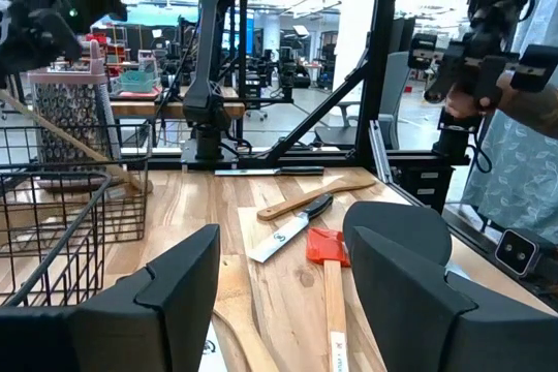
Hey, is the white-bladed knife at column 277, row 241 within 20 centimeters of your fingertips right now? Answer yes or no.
no
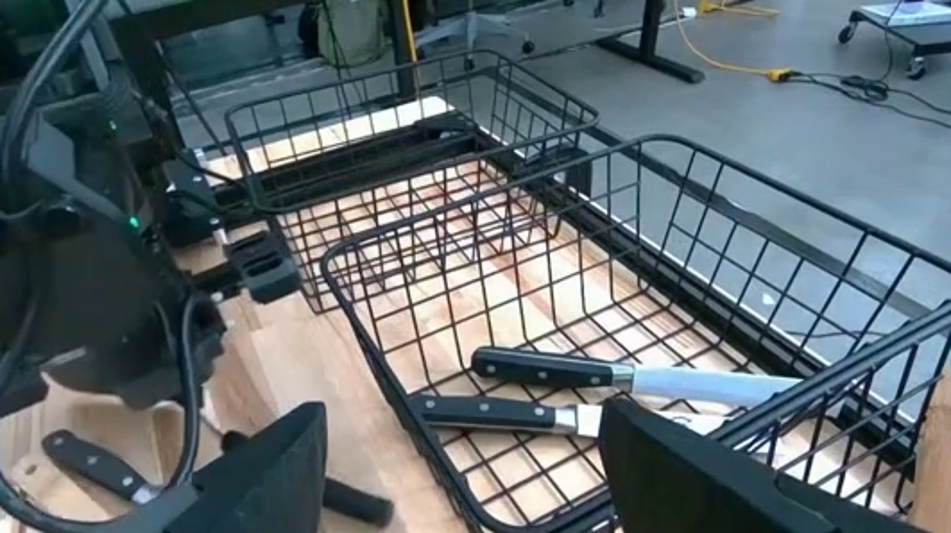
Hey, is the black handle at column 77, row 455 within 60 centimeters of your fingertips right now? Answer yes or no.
yes
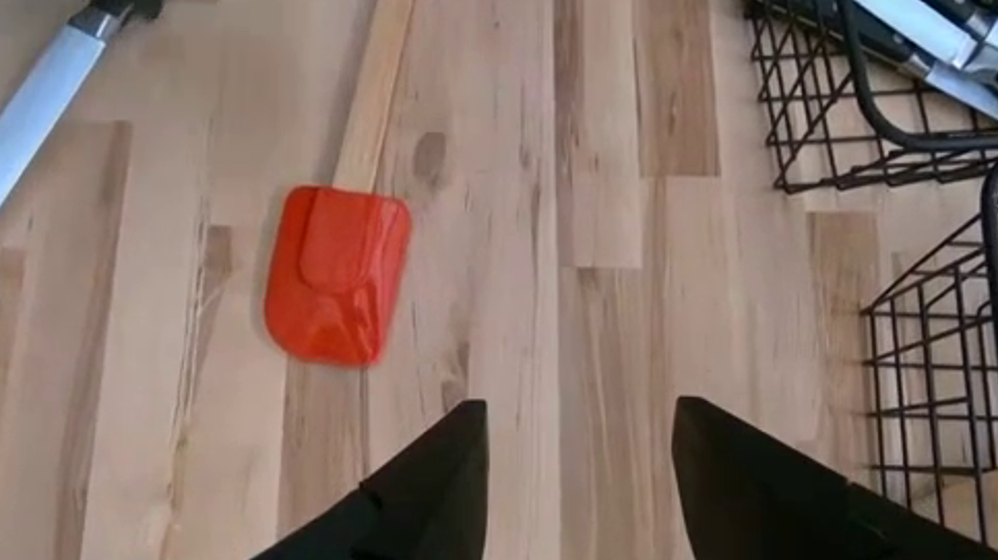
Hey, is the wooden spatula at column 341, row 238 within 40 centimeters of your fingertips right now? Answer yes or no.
yes
